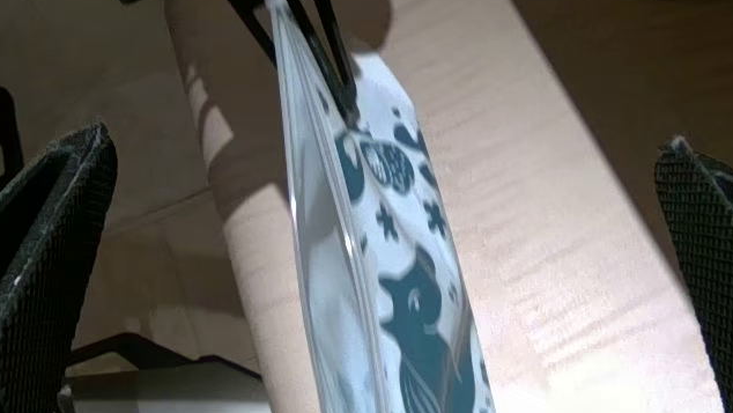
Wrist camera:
The distance from the camera to the spot at pixel (616, 199) comes out to 0.39 m.
The camera sees the spot at pixel (19, 4) at a depth of 1.60 m.
The depth of the spot at pixel (198, 294) minus the depth of the spot at pixel (548, 297) comes out to 0.86 m.
Relative to the camera, the spot at pixel (221, 284) sits at a depth of 1.24 m.
Seen from the camera, of the spot at pixel (115, 407) and the spot at pixel (102, 104) the further one is the spot at pixel (102, 104).
